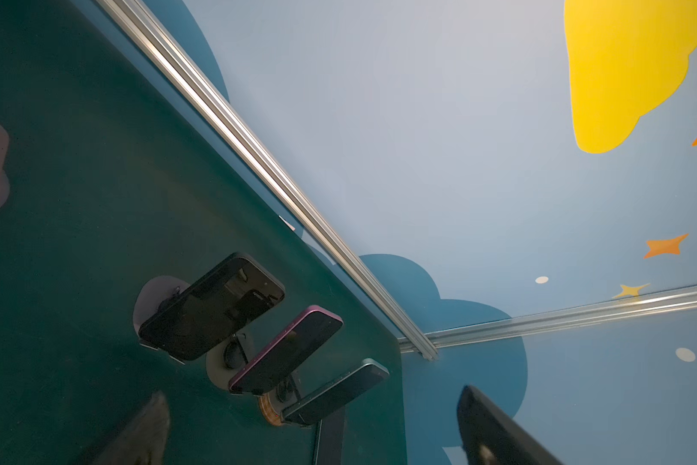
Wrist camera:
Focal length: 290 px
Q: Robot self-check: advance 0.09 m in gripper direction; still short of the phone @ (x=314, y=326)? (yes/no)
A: yes
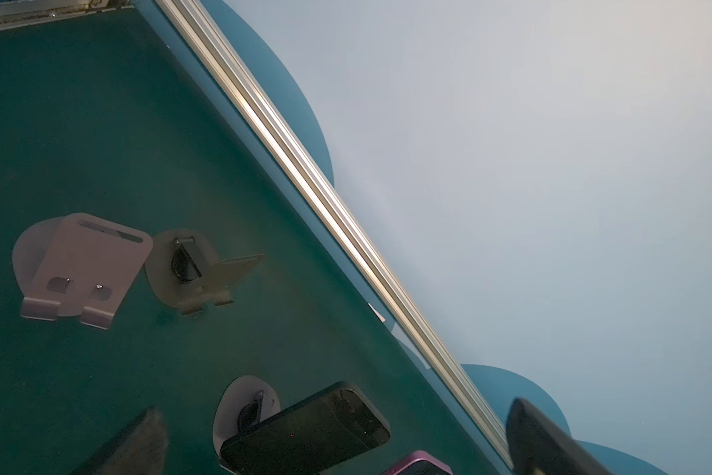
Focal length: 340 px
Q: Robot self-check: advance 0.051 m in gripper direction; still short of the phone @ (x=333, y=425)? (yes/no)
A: yes
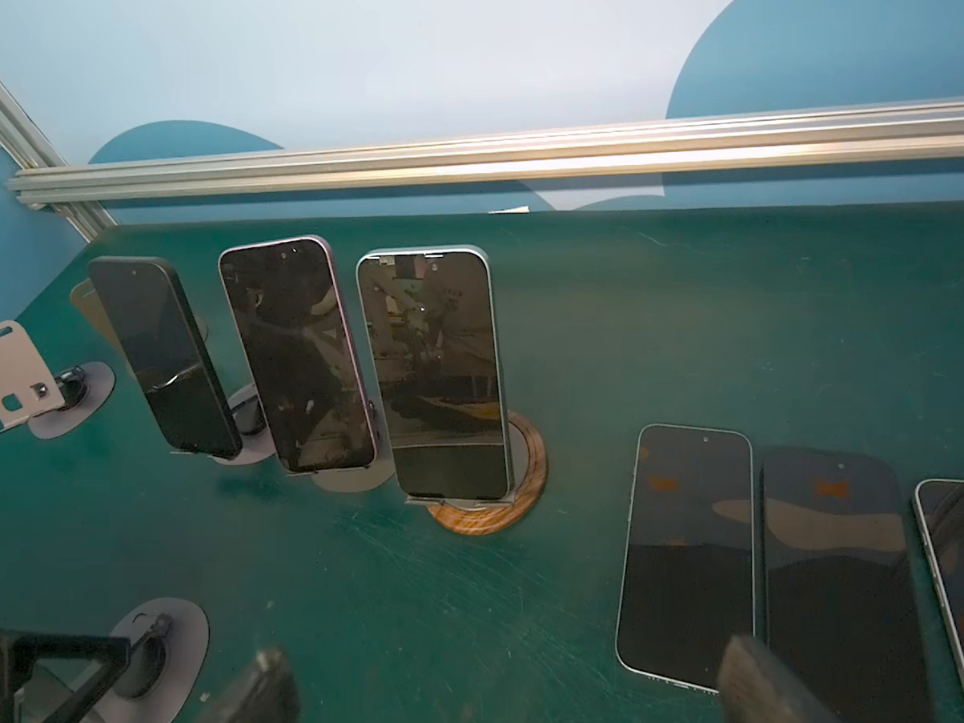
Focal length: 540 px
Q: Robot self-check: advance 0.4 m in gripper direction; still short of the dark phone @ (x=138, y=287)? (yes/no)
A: no
